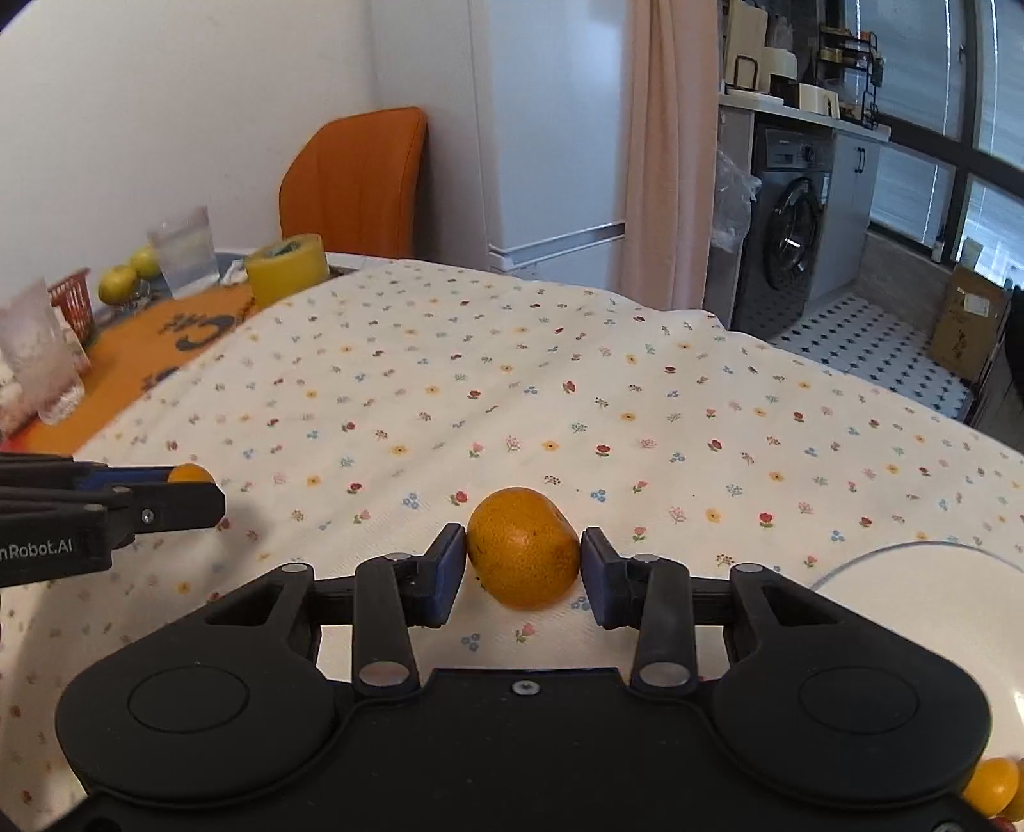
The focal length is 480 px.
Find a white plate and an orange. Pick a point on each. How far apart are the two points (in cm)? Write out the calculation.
White plate: at (883, 587), depth ≈ 12.5 cm
Orange: at (524, 550), depth ≈ 14.1 cm
Offset across the image ≈ 12.7 cm
Depth offset = 14.1 − 12.5 = 1.6 cm
Distance = √(offset across the image² + depth offset²) = √(12.7² + 1.6²) = 12.8 cm
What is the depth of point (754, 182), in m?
1.059
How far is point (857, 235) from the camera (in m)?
1.811
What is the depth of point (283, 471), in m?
0.230
